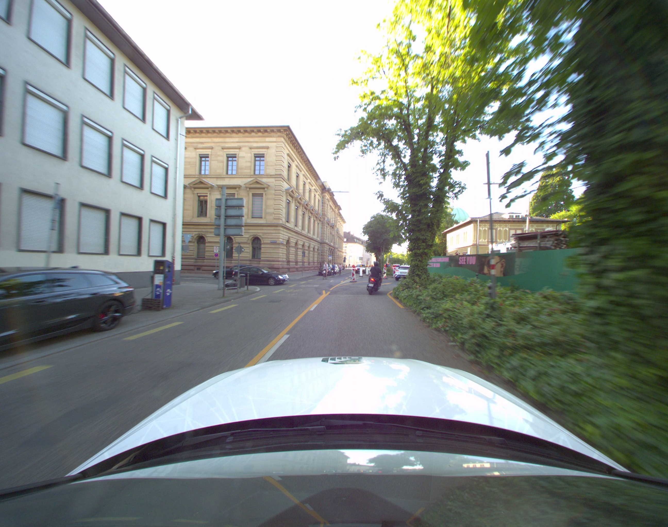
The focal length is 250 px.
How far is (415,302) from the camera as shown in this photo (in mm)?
8371

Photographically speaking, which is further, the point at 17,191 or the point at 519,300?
the point at 17,191

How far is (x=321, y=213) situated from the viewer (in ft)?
163

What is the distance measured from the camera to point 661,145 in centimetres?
217

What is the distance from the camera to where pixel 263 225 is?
2772 centimetres

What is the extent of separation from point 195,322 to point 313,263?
37.0 m

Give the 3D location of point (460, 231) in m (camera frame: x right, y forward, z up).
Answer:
(26.21, 53.88, 6.39)

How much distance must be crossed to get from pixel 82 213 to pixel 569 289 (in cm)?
1517

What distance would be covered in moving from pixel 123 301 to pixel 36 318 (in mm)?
1961

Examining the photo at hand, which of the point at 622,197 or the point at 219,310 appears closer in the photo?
the point at 622,197

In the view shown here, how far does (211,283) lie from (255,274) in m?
3.71

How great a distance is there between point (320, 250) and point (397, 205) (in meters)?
37.4

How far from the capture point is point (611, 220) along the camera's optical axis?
2295 millimetres

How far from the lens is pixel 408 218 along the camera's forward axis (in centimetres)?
1233

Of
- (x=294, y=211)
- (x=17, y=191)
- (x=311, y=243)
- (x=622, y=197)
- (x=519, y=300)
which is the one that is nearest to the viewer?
(x=622, y=197)

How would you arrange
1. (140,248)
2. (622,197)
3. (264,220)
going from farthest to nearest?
(264,220) → (140,248) → (622,197)

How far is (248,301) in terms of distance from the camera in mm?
10770

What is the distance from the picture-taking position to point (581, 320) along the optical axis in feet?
8.63

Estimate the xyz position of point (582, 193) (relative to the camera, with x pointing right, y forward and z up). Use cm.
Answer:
(259, 265, 71)

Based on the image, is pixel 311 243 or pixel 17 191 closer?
pixel 17 191

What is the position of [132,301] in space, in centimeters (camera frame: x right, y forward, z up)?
(-552, 669, -104)

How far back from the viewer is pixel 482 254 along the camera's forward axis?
429 inches

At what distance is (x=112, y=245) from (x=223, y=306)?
6.55 m
